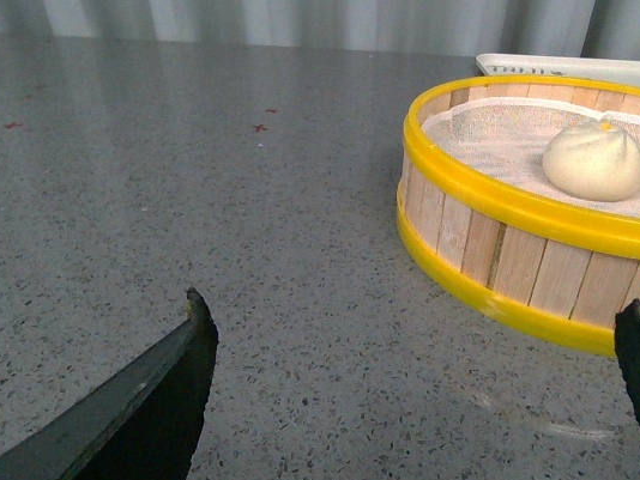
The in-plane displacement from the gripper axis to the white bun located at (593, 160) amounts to 0.118 m right and 0.032 m down.
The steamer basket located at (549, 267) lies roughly 0.119 m from the fingertips.
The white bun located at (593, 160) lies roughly 0.212 m from the fingertips.
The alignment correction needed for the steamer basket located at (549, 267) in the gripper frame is 0.067 m right and 0.045 m down.
